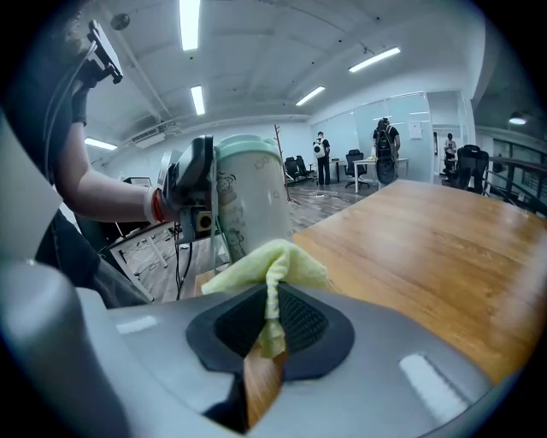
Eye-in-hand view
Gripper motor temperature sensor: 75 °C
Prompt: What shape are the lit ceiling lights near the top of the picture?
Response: They are long, thin, straight strips.

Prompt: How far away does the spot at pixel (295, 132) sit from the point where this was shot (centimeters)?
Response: About 468 cm from the camera.

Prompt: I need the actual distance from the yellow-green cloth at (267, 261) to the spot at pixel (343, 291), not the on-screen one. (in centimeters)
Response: My estimate is 13 cm.

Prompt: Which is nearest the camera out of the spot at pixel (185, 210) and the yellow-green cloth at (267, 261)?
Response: The yellow-green cloth at (267, 261), by the look of it.

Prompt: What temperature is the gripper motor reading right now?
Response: 75 °C

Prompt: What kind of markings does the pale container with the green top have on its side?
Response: It has dark line drawings that look like little cartoon doodles.

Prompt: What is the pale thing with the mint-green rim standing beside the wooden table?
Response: It looks like a large cup or tumbler-shaped container.

